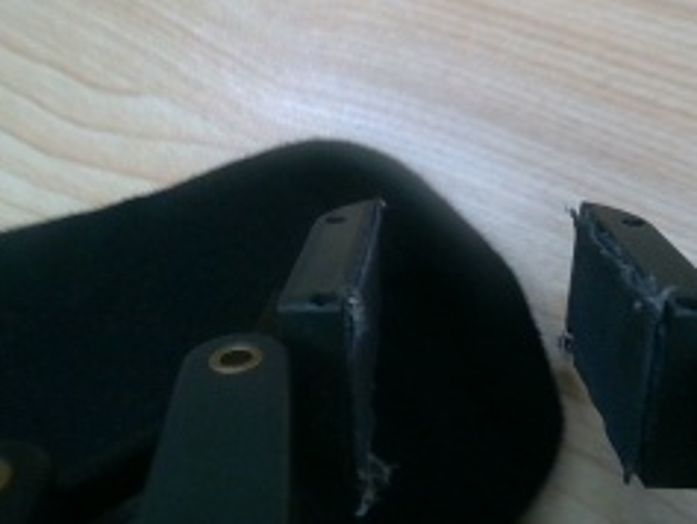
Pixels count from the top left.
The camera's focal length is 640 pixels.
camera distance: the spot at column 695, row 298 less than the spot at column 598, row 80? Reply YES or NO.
YES
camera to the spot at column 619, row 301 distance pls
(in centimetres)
~7.7 centimeters
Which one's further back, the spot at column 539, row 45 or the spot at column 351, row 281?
The spot at column 539, row 45
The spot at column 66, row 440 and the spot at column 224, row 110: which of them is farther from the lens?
The spot at column 224, row 110
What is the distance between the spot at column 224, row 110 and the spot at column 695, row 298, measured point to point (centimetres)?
~10.8 centimeters
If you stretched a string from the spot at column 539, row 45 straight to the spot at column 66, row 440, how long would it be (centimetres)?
~11.7 centimeters
